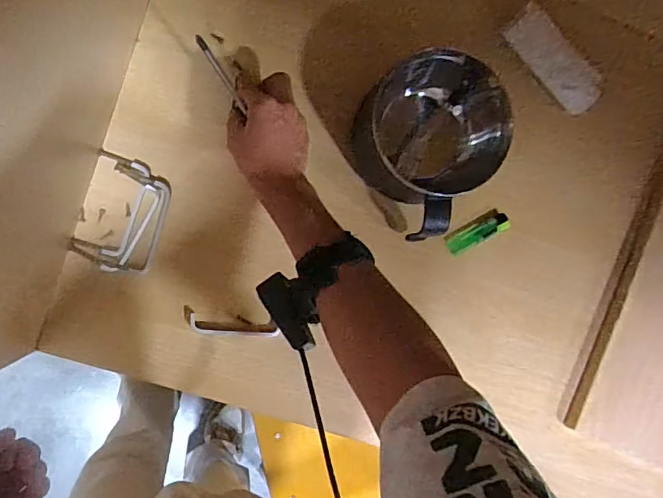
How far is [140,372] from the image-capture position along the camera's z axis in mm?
507

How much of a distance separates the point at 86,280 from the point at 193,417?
32.33 inches

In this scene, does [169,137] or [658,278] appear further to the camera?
[658,278]

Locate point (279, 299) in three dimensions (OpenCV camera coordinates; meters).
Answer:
(-0.049, 0.046, 0.457)

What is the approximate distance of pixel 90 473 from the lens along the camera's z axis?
0.720 meters

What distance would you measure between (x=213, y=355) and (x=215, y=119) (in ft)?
0.838

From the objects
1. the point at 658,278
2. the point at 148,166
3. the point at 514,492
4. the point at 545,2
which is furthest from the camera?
the point at 658,278

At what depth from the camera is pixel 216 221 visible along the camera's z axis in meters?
0.545

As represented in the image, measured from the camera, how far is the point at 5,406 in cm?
107.5

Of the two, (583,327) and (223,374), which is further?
(583,327)

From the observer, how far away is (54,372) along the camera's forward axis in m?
1.110

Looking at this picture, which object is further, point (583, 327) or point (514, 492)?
point (583, 327)

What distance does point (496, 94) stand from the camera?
1.778ft

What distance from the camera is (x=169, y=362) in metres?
0.518

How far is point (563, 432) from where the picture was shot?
649mm

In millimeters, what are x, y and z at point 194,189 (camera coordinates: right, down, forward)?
(-149, -64, 539)

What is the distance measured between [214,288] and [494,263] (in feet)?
1.097

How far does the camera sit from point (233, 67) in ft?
1.830

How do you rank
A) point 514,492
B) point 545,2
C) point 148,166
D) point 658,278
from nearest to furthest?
point 514,492 → point 148,166 → point 545,2 → point 658,278

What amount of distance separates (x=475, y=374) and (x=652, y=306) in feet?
0.758

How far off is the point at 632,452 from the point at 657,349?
12.6 centimetres

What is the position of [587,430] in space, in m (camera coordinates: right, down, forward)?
(0.300, 0.219, 0.652)

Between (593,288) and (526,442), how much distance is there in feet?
0.678
